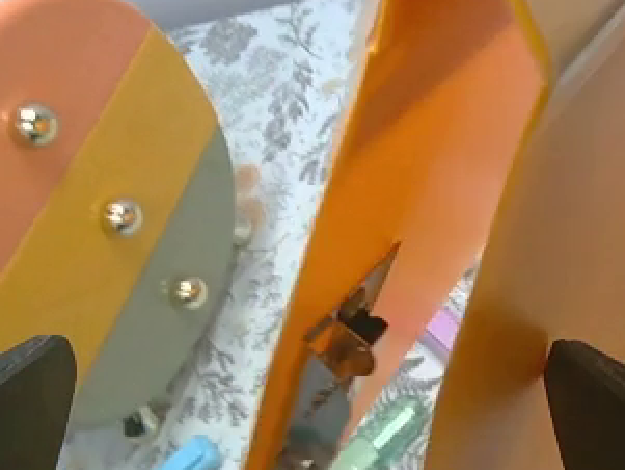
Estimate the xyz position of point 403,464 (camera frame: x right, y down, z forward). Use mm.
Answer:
(48, 121, 427)

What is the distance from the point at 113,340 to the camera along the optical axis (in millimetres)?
452

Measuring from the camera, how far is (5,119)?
374 millimetres

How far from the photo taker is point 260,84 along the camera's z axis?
0.641 m

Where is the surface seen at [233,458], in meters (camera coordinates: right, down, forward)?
(-0.045, 0.128, 0.462)

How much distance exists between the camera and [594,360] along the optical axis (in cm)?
12.9

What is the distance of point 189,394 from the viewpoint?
0.497 m

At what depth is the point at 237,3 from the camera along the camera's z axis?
77.9cm

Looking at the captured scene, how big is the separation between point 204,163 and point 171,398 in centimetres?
14.7

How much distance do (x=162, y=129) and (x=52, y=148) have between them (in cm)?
8.4

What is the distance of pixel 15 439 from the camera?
122 millimetres

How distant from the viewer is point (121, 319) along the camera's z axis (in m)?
0.457

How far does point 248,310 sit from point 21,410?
395 millimetres

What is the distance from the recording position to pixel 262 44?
0.669 meters

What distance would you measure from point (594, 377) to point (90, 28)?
13.92 inches

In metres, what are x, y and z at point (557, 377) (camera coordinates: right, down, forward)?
(0.044, 0.025, 0.144)
